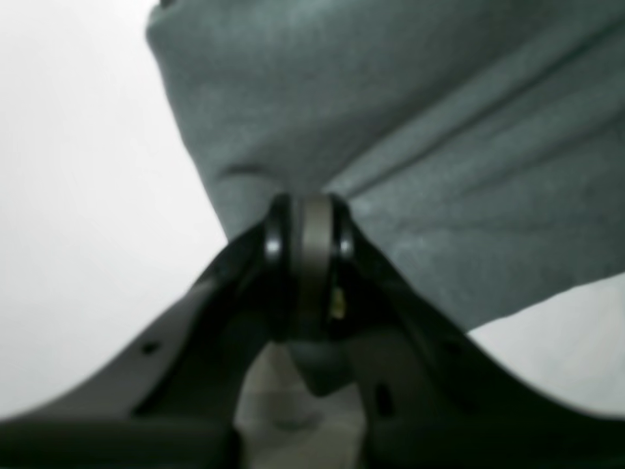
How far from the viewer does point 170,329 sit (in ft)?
0.218

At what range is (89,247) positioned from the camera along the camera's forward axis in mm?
115

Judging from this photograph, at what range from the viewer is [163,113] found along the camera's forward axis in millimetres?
103

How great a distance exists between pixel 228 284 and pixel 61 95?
74mm

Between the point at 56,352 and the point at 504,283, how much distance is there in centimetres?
17.4

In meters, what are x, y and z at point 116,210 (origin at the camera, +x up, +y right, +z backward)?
(0.008, -0.063, -0.111)

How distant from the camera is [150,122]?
0.338 feet

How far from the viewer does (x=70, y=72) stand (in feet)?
0.314

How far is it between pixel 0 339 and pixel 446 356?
153mm

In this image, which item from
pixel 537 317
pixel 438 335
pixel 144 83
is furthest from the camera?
pixel 537 317

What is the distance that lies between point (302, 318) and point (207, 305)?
1.27 inches

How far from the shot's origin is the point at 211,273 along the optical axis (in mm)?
85

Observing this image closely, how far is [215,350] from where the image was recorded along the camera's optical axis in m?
0.074

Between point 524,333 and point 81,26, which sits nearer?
point 81,26

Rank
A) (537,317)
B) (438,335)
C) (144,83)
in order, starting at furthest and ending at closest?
(537,317), (144,83), (438,335)

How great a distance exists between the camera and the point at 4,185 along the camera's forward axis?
0.344 feet

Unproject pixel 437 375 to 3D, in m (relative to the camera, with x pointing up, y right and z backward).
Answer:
(-0.023, 0.020, -0.058)

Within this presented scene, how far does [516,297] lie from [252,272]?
111mm

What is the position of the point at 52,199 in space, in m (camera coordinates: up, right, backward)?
(0.011, -0.081, -0.108)

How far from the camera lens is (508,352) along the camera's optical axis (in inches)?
5.90

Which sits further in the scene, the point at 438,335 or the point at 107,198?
the point at 107,198

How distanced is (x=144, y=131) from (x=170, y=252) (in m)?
0.040

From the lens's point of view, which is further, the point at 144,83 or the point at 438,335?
the point at 144,83
